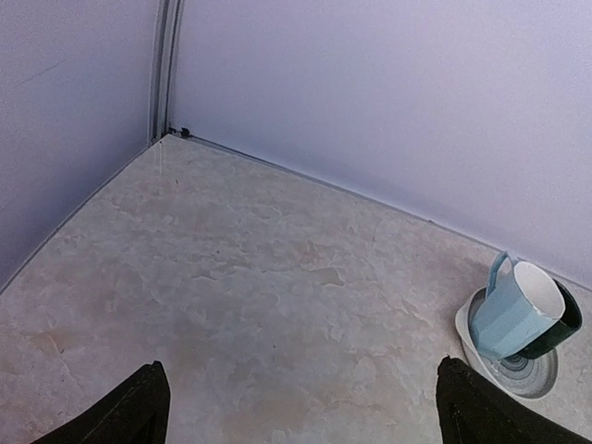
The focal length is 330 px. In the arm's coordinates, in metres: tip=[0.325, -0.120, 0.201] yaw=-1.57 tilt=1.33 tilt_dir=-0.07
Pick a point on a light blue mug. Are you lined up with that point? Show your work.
Light blue mug: at (523, 305)
Where the gripper would land if lowered vertically: below the picture
Error right in the picture ≈ 0.261 m
Error up in the picture ≈ 0.112 m
Picture right, in the arm's axes = (cos(yaw), sin(yaw)) = (cos(-1.57), sin(-1.57)) = (0.001, -1.000)
Picture up, in the arm's axes = (-sin(yaw), cos(yaw)) = (1.000, 0.001)
Move = error right × picture right + error up × picture up = 0.261 × (0.001, -1.000) + 0.112 × (1.000, 0.001) = (0.112, -0.261) m
New position = tip + move = (0.325, -0.120) + (0.112, -0.261) = (0.437, -0.381) m
Length of the move = √(0.112² + (-0.261)²) = 0.284 m
Lined up (within 0.02 m)? 0.284 ≥ 0.02, so no
